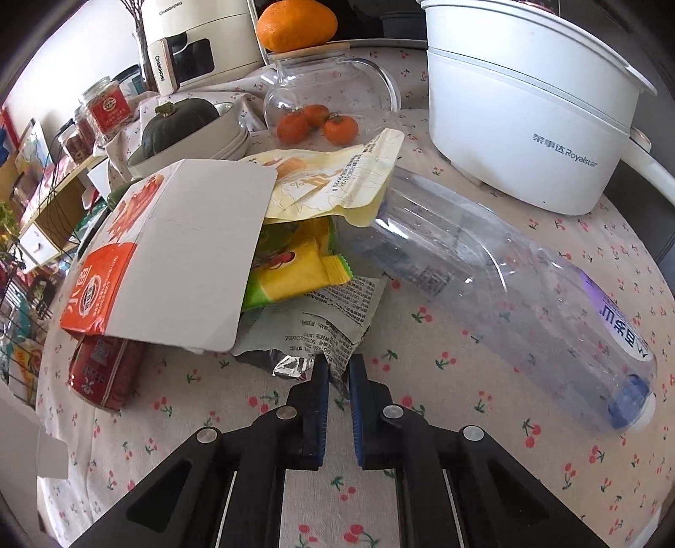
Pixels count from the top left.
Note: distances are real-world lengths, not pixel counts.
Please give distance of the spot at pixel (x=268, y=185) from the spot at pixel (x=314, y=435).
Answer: 12.6 centimetres
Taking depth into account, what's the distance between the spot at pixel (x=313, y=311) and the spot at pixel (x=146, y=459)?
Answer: 15.3 centimetres
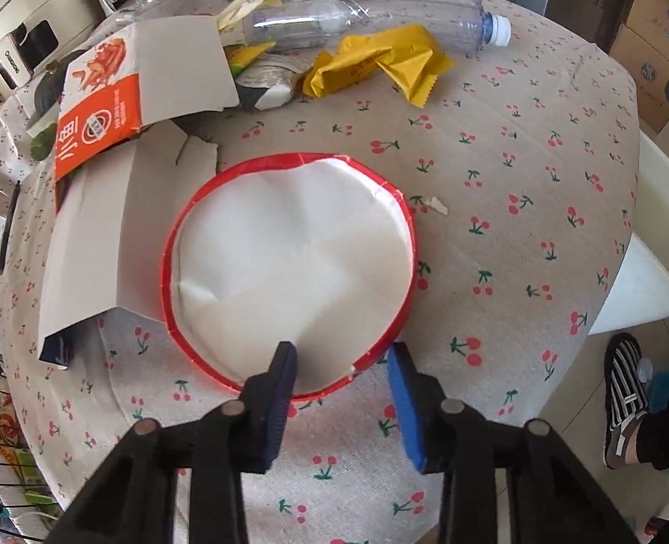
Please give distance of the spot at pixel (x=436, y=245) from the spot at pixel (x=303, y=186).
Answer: 7.0 centimetres
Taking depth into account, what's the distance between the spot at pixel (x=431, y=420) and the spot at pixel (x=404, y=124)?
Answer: 16.7 centimetres
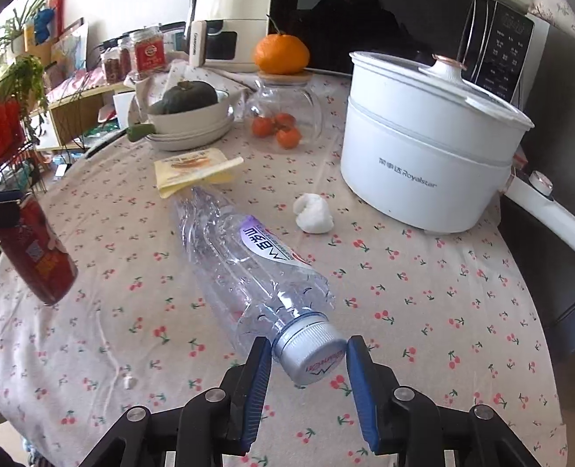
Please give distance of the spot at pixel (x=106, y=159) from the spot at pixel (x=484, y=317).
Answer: 62.9 centimetres
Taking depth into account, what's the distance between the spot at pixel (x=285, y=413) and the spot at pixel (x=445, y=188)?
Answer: 25.2 centimetres
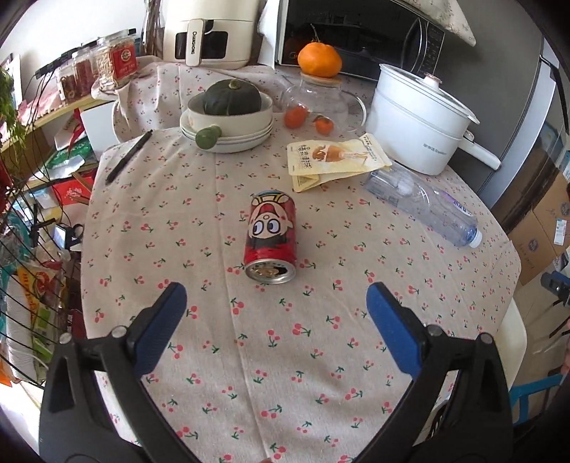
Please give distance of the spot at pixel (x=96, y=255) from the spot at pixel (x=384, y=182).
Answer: 39.9 centimetres
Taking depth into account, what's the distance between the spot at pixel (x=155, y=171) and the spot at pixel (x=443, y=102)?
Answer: 48.7 centimetres
